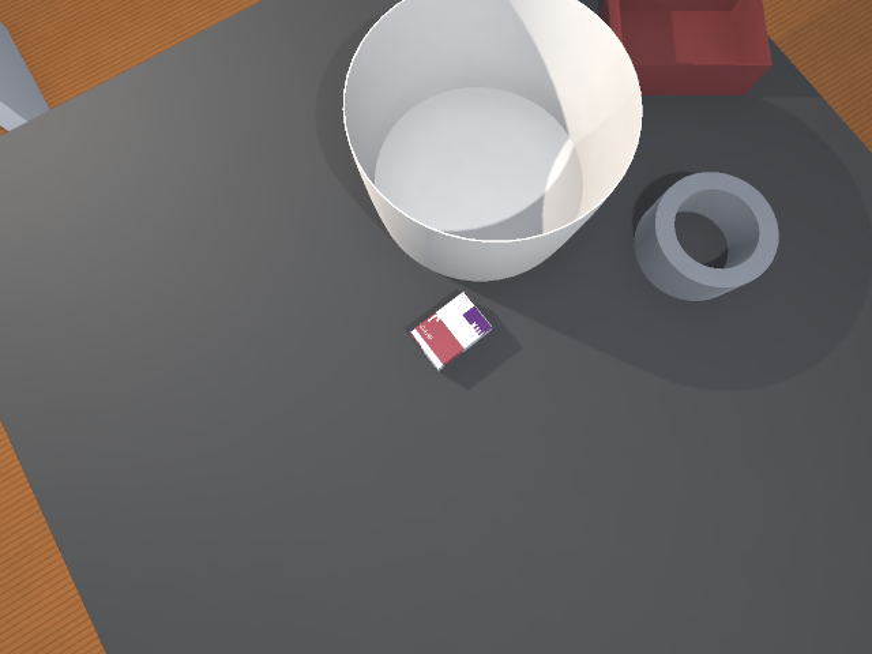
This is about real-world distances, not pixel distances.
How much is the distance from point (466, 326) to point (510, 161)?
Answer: 18.3 cm
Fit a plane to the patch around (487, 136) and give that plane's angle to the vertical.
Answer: 90°
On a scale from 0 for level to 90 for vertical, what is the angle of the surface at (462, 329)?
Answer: 0°
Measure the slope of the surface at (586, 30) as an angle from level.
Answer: 88°
